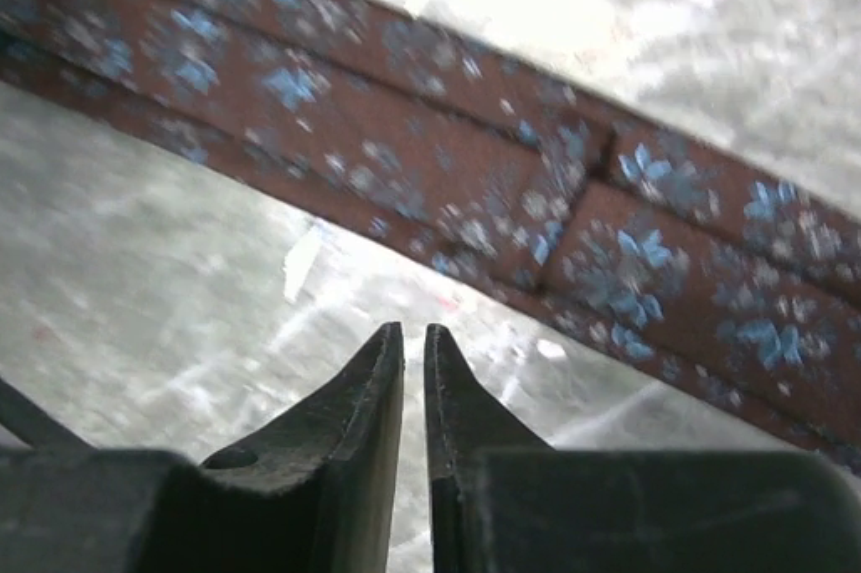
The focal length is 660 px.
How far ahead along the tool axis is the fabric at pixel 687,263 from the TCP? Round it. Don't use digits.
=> Three centimetres.
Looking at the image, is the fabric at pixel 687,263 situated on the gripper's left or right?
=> Right.
